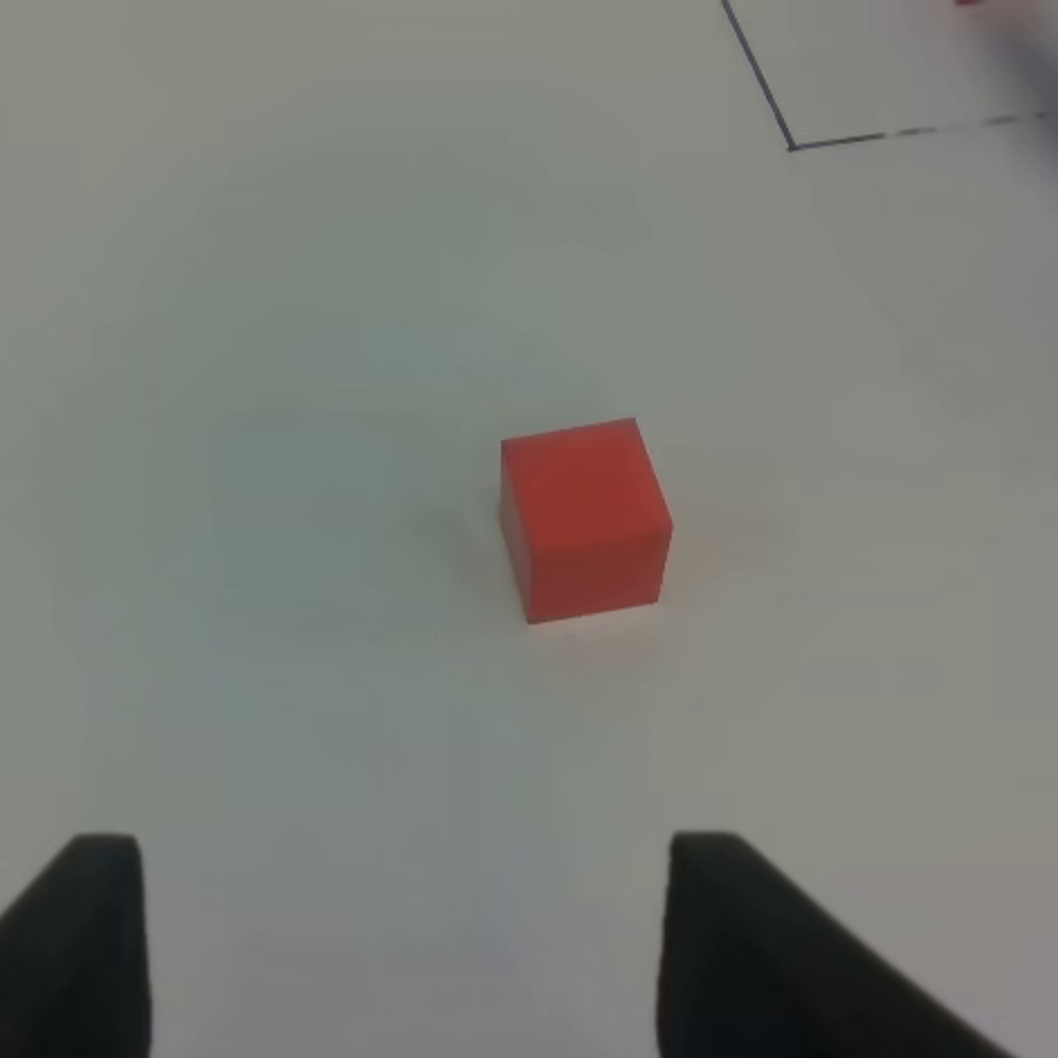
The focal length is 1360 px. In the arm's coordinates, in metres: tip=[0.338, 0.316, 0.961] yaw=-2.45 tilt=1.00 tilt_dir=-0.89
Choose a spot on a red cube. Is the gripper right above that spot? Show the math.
Red cube: at (587, 515)
Spot straight below the gripper: below the image
Error right in the image: about 0.056 m
Error up in the image: about 0.165 m
Image right, in the arm's axes = (cos(yaw), sin(yaw)) = (cos(-2.45), sin(-2.45)) = (-0.770, -0.638)
Image up, in the arm's axes = (-sin(yaw), cos(yaw)) = (0.638, -0.770)
Move = error right * image right + error up * image up = 0.056 * (-0.770, -0.638) + 0.165 * (0.638, -0.770) = (0.062, -0.163) m
Target = tip + move = (0.338, 0.316) + (0.062, -0.163) = (0.400, 0.153) m
Distance to move = sqrt(0.062^2 + (-0.163)^2) = 0.174 m
Lined up (within 0.02 m)? 0.174 >= 0.02, so no
